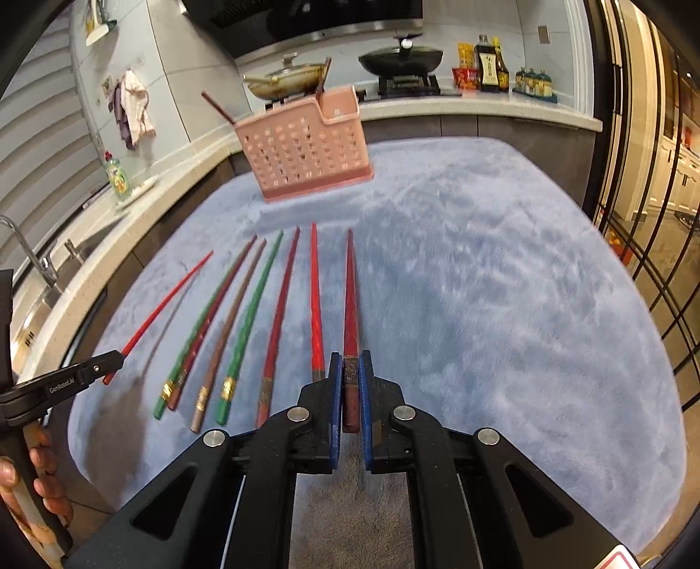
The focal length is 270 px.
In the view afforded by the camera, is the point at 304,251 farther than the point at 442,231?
Yes

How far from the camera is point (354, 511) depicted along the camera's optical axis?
11.5 centimetres

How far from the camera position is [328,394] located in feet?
0.282

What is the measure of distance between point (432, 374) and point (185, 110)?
1.065 metres

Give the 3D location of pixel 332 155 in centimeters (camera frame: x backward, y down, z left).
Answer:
(-35.8, -20.2, 2.9)

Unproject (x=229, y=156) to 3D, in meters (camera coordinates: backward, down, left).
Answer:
(-0.754, -0.457, 0.410)

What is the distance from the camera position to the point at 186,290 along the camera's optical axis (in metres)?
0.299

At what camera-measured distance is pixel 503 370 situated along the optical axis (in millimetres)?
151

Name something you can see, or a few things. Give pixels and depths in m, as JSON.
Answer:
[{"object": "holder", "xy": [306, 149], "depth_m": 0.349}, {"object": "dark red chopstick", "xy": [351, 298], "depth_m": 0.217}]

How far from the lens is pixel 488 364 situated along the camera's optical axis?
15.7 centimetres

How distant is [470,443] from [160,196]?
2.217 feet

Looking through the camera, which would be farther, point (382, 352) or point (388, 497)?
point (382, 352)

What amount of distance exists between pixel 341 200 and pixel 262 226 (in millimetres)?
116

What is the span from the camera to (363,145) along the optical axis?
356 mm

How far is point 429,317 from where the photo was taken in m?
0.194

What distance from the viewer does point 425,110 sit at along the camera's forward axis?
62.8 cm

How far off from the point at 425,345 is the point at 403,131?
73.7cm
